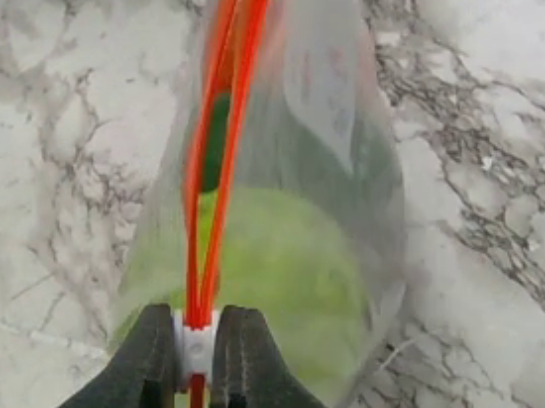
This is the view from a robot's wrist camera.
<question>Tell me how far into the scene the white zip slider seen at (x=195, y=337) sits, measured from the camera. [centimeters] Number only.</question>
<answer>13.3</answer>
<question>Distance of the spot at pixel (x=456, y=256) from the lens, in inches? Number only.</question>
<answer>15.8</answer>
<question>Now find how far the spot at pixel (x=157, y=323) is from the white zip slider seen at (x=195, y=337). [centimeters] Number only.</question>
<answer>0.8</answer>
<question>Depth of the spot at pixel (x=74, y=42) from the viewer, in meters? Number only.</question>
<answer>0.560</answer>
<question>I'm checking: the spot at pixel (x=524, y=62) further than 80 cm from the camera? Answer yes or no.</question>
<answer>No.</answer>
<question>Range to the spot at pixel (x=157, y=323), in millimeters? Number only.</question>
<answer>128</answer>
